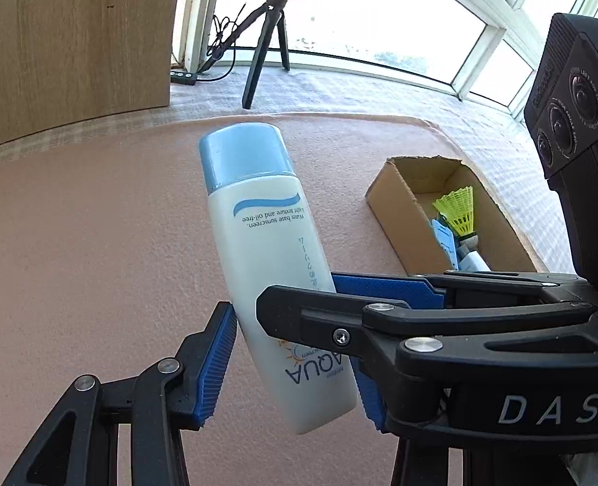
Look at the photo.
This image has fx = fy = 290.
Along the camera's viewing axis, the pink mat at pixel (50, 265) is 191 mm out.
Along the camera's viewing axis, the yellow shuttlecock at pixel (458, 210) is 346 mm out.
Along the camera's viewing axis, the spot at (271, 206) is 122 mm out.
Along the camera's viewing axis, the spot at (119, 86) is 287 mm out.
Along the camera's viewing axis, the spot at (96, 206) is 237 mm out.
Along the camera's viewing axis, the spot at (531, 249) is 449 mm out.
